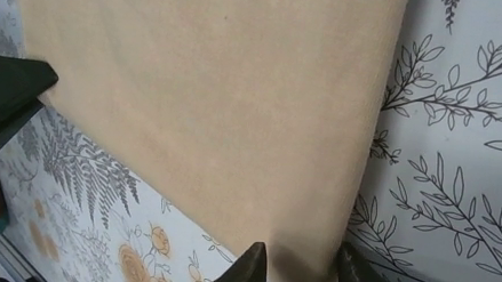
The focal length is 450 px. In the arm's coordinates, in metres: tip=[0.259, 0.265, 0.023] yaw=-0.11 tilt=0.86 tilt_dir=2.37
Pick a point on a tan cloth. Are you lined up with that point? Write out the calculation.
Tan cloth: at (217, 47)
Going straight down, the gripper lands at: (301, 253)
Gap right in the image ≈ -0.037 m
Gap up in the image ≈ 0.064 m
Image right, in the arm's axes = (cos(yaw), sin(yaw)) = (cos(-0.11), sin(-0.11)) = (0.994, -0.110)
Image up, in the arm's axes = (-sin(yaw), cos(yaw)) = (0.110, 0.994)
Move = gap right × image right + gap up × image up = -0.037 × (0.994, -0.110) + 0.064 × (0.110, 0.994) = (-0.030, 0.068) m
Target = tip + move = (0.259, 0.265) + (-0.030, 0.068) = (0.229, 0.333) m
Length of the move = √((-0.030)² + 0.068²) = 0.074 m
Lined up (within 0.02 m)? 0.074 ≥ 0.02, so no
